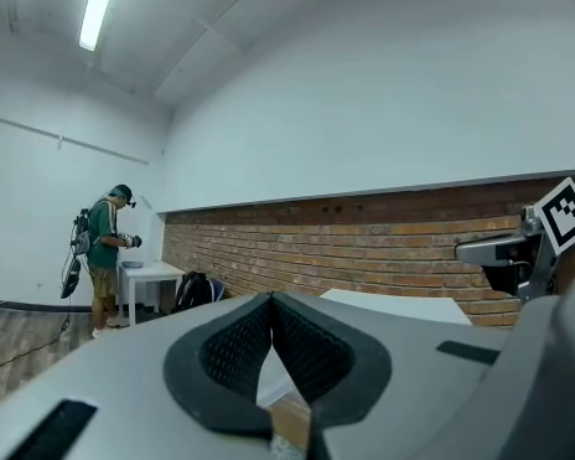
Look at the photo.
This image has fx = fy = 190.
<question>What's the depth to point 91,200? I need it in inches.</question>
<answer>59.4in</answer>
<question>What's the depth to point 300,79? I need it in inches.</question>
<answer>39.7in</answer>
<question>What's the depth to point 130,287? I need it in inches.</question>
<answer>52.4in</answer>
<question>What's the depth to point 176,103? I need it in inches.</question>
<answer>82.8in</answer>
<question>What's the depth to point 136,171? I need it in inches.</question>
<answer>76.5in</answer>
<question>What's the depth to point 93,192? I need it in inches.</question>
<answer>60.0in</answer>
